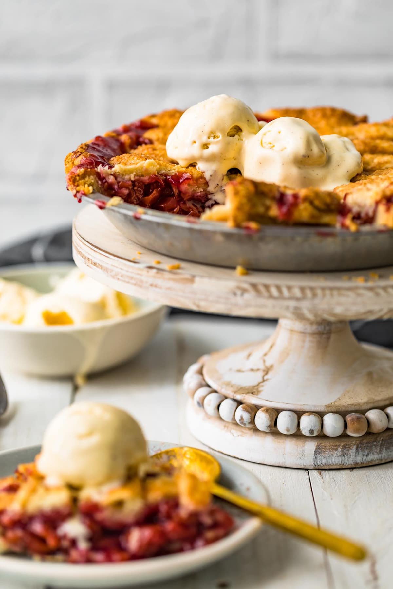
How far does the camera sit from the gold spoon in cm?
The gold spoon has a depth from the camera of 50.2cm.
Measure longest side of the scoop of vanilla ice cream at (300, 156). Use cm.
The length of the scoop of vanilla ice cream at (300, 156) is about 6.6cm.
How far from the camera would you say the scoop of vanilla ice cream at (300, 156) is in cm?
The distance from the camera to the scoop of vanilla ice cream at (300, 156) is 59.7cm.
